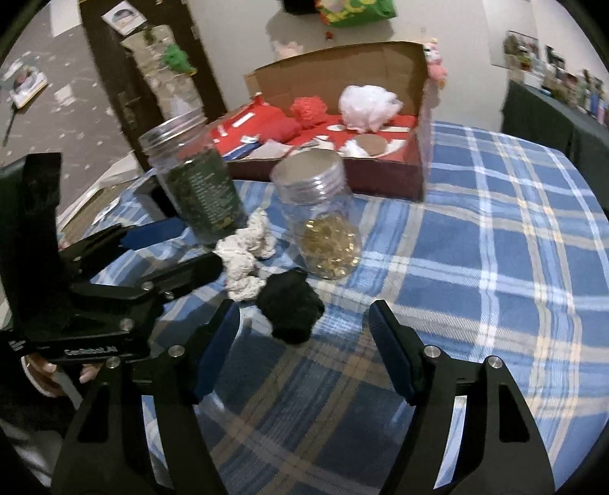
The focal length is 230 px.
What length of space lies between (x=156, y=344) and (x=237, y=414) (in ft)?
0.317

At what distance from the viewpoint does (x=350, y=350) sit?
124 millimetres

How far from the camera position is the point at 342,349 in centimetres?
12.5

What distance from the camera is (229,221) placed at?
0.200 metres

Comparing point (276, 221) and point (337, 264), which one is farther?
point (276, 221)

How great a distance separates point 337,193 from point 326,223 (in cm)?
1.9

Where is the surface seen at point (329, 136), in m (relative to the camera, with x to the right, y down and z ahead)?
(0.042, -0.165, 0.337)

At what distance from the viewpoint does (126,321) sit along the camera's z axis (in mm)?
78

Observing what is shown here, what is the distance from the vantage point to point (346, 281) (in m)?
0.157

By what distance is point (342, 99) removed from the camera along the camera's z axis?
1.036 ft

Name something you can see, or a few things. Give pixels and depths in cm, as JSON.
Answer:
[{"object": "red knitted ball", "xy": [308, 109], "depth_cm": 35.3}, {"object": "white fluffy ball", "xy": [367, 103], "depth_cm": 28.8}, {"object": "black soft toy", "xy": [291, 308], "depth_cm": 12.3}]

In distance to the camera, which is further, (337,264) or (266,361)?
(337,264)

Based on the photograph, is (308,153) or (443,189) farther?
(443,189)

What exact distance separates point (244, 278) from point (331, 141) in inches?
10.08

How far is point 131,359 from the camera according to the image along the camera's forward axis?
7.6 cm

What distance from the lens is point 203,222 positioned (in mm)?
186

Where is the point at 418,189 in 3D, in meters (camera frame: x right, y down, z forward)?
(0.100, -0.046, 0.183)

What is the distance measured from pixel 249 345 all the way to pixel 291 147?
259 mm
